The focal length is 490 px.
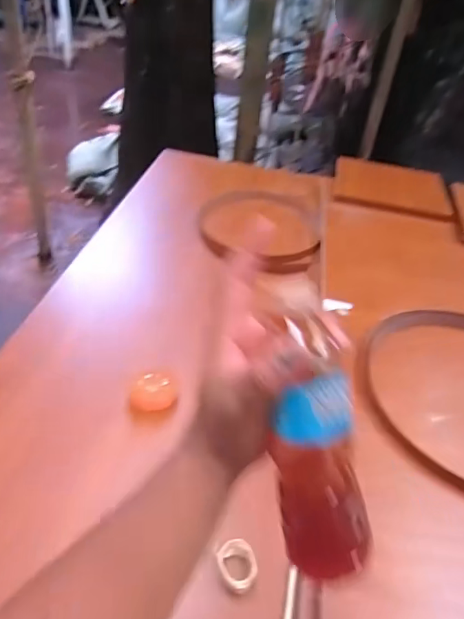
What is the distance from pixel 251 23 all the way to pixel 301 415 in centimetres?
181.5

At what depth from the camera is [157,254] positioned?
41.78 inches

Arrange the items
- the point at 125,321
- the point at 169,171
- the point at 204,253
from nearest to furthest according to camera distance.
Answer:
the point at 125,321, the point at 204,253, the point at 169,171

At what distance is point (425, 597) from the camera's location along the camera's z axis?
0.61 m

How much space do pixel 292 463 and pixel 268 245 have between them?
2.775ft

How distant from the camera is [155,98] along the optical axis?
6.533ft

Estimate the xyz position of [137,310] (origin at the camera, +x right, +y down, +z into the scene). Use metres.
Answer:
(-0.175, 0.002, 0.913)

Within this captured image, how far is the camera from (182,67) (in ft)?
6.64

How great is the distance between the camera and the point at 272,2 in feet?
5.50

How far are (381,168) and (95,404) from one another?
105.8 centimetres

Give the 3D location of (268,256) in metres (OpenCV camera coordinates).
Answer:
(0.081, -0.116, 1.091)

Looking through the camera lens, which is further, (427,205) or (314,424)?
(427,205)

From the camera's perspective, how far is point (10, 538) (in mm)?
572

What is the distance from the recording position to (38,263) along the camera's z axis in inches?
97.40

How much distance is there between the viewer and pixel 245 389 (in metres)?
0.27

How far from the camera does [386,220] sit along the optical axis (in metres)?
1.22

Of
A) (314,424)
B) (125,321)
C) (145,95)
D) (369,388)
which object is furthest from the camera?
(145,95)

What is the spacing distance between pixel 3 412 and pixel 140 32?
64.86 inches

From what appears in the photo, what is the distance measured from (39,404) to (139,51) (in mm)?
1638

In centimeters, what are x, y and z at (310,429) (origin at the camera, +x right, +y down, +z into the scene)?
(4.4, 6.8, 27.9)

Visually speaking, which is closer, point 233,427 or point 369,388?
point 233,427

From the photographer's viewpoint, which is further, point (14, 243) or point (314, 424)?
point (14, 243)

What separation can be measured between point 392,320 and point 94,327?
52.9cm
